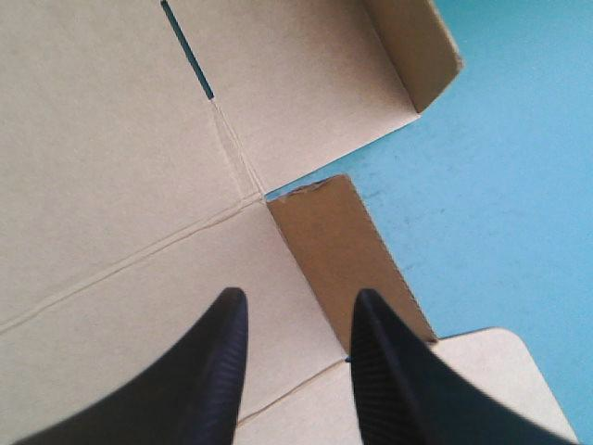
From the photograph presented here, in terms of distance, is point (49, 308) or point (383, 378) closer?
point (383, 378)

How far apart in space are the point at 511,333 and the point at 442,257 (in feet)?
0.201

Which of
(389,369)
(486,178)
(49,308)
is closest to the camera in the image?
(389,369)

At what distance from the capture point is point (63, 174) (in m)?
0.236

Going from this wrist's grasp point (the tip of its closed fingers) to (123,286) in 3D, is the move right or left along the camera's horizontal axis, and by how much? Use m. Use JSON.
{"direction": "left", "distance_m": 0.090}

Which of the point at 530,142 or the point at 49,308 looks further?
the point at 530,142

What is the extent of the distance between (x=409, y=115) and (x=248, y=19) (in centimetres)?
10.9

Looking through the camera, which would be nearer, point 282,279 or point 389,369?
point 389,369

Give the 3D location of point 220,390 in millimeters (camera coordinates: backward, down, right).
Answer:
(-85, 35, -14)

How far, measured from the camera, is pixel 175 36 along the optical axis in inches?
10.13

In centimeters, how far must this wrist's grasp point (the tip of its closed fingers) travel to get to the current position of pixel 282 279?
13.1

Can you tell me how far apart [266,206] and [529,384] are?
0.188 meters

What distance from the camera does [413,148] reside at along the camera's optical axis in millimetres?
275

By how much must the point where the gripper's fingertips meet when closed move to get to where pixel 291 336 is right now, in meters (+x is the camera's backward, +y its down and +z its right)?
(-0.128, 0.042, -0.004)

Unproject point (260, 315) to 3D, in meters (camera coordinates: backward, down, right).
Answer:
(-0.249, 0.062, -0.019)

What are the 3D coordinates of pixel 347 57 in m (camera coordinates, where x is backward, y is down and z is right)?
(-0.274, -0.086, 0.031)

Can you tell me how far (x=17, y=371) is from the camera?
22.5 cm

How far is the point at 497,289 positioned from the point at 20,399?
26.3 cm

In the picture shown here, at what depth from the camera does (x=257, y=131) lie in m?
0.257

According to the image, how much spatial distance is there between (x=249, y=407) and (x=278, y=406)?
1.5 centimetres

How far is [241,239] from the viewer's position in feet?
0.822

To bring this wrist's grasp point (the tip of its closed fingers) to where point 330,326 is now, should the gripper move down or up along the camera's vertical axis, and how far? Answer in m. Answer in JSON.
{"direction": "down", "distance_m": 0.038}

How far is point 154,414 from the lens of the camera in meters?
0.066

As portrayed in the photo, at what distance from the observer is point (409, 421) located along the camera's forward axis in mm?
68

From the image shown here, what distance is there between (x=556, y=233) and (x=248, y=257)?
191 millimetres

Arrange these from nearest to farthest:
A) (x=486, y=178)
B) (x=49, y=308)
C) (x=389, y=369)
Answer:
1. (x=389, y=369)
2. (x=49, y=308)
3. (x=486, y=178)

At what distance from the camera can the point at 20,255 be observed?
230mm
